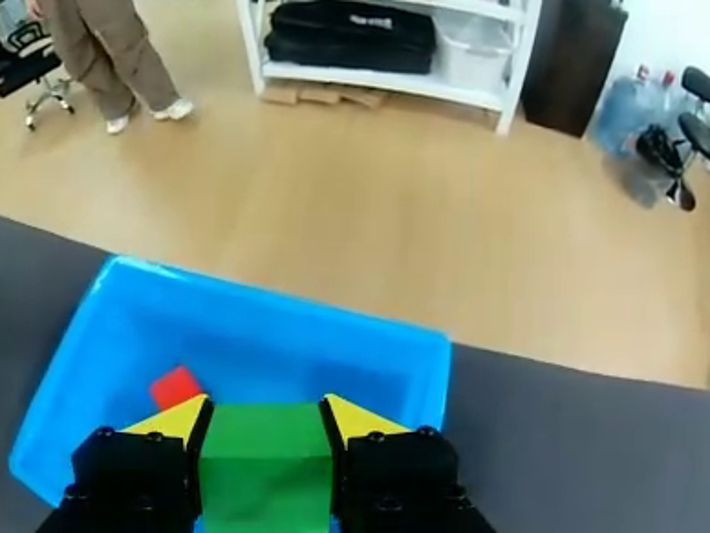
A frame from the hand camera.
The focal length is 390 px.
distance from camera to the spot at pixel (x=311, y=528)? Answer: Around 8.7 cm.
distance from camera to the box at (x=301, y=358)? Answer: Around 26.4 cm.
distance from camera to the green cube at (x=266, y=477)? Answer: Around 8.2 cm.
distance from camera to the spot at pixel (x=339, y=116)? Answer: Around 153.3 cm.
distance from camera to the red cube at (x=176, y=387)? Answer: Around 21.9 cm.
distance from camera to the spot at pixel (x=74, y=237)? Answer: Around 117.1 cm.
